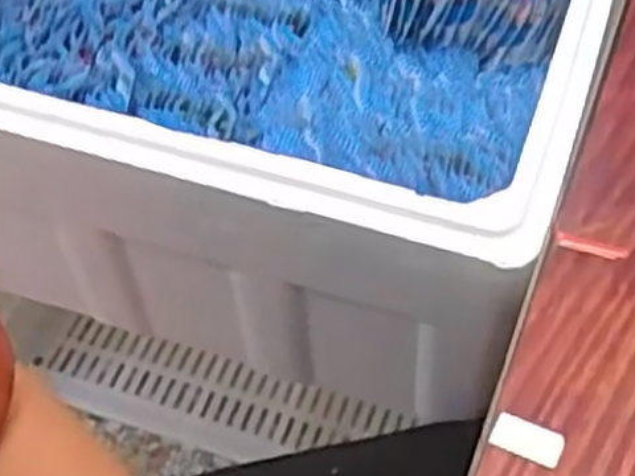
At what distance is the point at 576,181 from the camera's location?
559 millimetres

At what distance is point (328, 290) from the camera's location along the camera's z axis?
612 mm

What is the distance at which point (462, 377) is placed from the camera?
0.63 m

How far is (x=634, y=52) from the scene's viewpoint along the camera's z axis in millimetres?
613

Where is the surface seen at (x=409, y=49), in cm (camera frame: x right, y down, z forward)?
(7.5, -15.3, 79.8)

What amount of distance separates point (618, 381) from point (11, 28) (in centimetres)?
55.8

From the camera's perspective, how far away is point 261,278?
2.058 feet

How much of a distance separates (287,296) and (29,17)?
351mm

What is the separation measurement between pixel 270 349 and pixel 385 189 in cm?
18.7

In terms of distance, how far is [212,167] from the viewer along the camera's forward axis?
571 mm

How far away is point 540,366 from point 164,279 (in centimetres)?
27.9

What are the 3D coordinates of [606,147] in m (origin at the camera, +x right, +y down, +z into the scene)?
(0.173, -0.054, 0.583)

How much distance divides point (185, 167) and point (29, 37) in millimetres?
302

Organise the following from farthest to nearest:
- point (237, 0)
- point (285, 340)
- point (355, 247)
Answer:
point (237, 0) > point (285, 340) > point (355, 247)

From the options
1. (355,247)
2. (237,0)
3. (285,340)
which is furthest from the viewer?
(237,0)

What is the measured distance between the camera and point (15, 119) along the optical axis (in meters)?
0.59

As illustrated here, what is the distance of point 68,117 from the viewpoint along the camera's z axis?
59.3 cm

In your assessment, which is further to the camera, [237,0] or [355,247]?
[237,0]

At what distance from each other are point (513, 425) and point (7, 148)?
33.9cm

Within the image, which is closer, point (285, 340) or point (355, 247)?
point (355, 247)

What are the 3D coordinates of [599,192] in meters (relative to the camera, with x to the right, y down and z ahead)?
(0.160, -0.026, 0.554)

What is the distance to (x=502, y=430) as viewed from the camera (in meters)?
0.47
